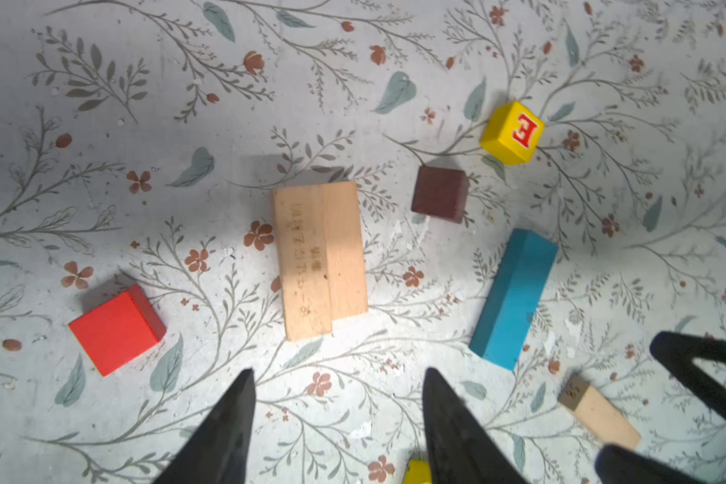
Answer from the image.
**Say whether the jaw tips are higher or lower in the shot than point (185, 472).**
The jaw tips are higher in the shot.

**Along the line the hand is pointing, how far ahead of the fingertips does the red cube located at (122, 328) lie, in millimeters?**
That'd be 51 millimeters.

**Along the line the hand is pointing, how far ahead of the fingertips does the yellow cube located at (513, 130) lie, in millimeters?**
That'd be 138 millimeters.

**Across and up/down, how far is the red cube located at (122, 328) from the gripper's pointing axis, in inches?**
The in-plane displacement from the gripper axis to the red cube located at (122, 328) amounts to 4.2 inches to the left and 1.1 inches down.

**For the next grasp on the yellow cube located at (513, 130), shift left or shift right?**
Looks like right.

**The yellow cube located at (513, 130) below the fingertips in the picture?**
No.

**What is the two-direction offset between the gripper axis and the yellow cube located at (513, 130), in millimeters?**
Shift 118 millimeters to the right and 43 millimeters up.

